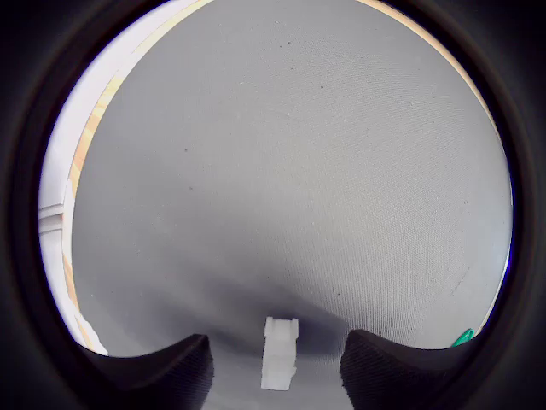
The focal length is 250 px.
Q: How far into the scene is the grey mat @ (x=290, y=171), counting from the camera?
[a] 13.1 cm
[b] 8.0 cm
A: [b] 8.0 cm
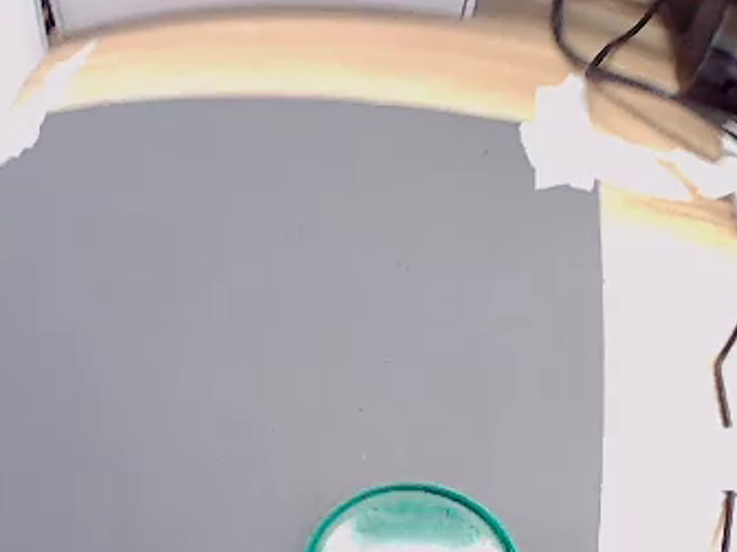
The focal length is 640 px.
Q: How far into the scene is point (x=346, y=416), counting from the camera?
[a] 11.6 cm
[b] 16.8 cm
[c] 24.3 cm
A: [c] 24.3 cm
